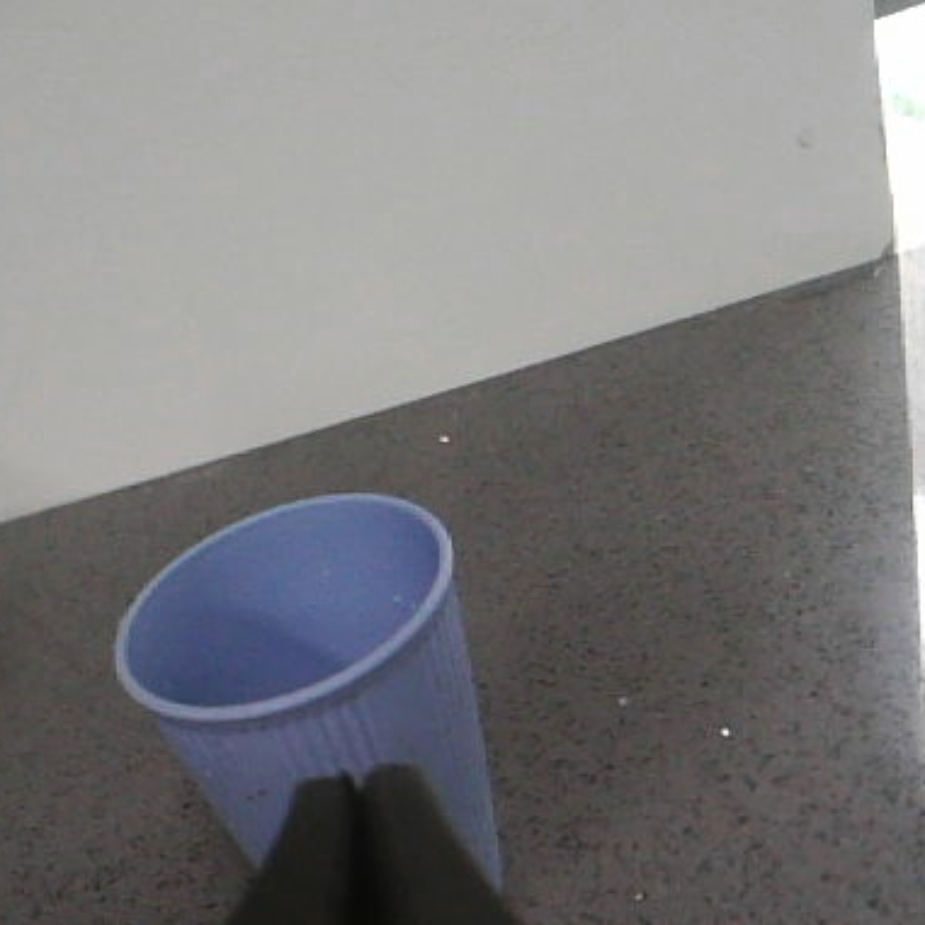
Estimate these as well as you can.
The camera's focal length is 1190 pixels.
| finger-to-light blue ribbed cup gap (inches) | 8.0 |
